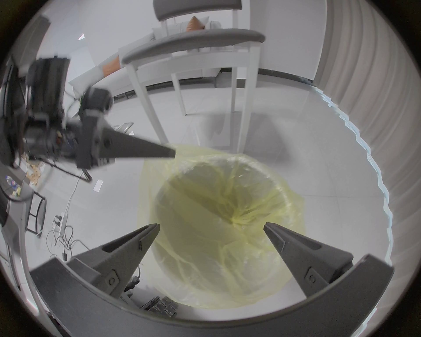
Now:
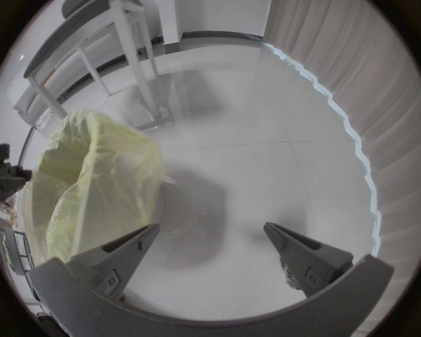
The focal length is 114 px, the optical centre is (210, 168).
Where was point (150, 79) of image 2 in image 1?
[226, 114]
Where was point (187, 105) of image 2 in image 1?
[264, 150]
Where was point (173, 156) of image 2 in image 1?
hidden
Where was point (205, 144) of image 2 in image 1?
hidden
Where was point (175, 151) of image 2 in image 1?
hidden
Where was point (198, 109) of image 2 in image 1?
[273, 156]
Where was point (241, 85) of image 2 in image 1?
[303, 138]
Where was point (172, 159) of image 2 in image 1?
hidden
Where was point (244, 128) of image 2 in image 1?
[307, 180]
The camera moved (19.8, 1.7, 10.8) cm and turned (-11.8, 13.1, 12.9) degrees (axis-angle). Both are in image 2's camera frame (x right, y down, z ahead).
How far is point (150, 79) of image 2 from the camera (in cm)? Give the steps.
In image 1: (226, 114)
Lens distortion: too large to triangulate
Estimated depth ≈ 51.1 cm
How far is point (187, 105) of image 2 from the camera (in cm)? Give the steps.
In image 1: (264, 150)
Lens distortion: too large to triangulate
Estimated depth ≈ 41.7 cm
